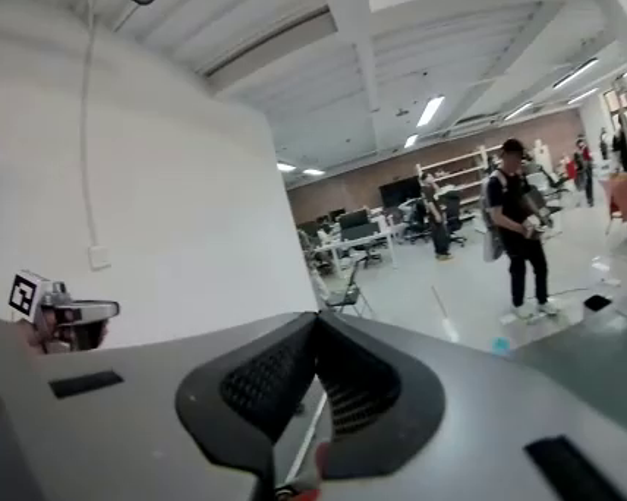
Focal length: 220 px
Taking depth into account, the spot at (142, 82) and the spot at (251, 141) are 1173mm apart.
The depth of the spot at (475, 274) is 2913mm.
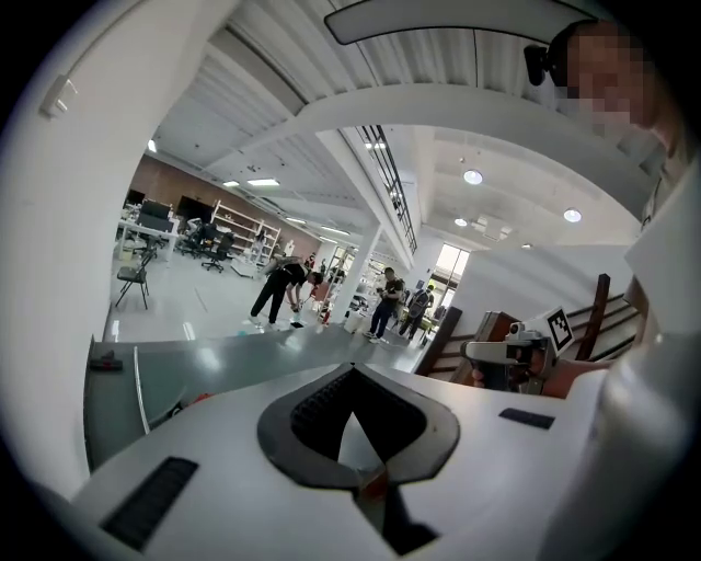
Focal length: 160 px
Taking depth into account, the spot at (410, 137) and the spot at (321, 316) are 5170mm apart.
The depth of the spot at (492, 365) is 179mm.
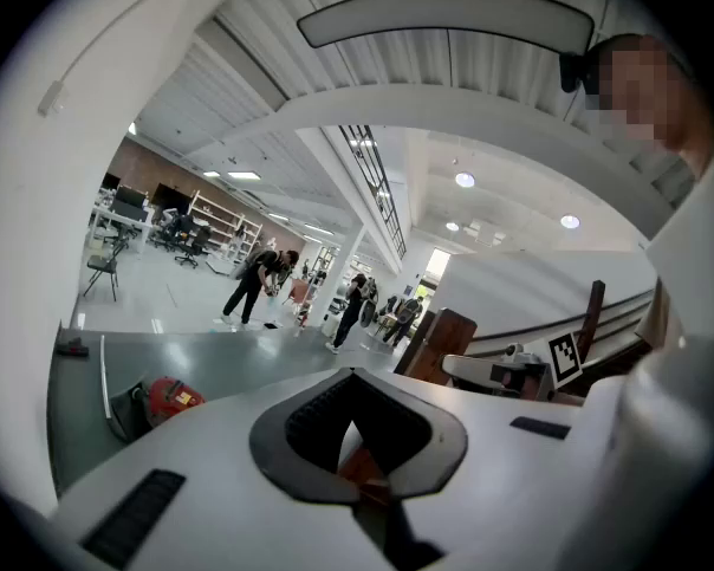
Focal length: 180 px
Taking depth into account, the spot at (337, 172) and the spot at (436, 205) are 6232mm apart.
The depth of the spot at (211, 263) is 4506mm.
